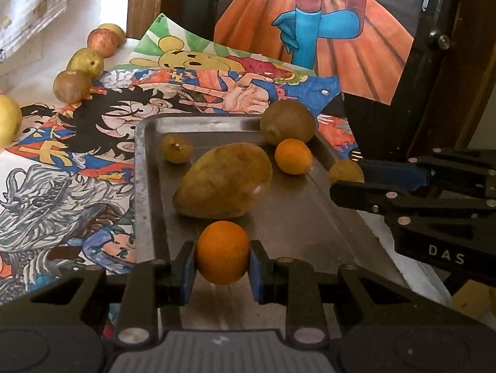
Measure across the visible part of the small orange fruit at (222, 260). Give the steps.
True size ≈ 3.1 cm
Edges: (222, 220), (222, 285)
Apparent size = 285 - 220 = 65 px
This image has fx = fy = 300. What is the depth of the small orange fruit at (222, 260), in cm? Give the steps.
Depth = focal length · true size / apparent size = 300 · 3.1 / 65 = 14.3 cm
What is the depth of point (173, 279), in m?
0.103
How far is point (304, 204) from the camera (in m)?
0.245
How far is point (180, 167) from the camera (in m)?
0.265
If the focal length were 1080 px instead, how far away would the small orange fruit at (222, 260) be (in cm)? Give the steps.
Depth = focal length · true size / apparent size = 1080 · 3.1 / 65 = 51.5 cm
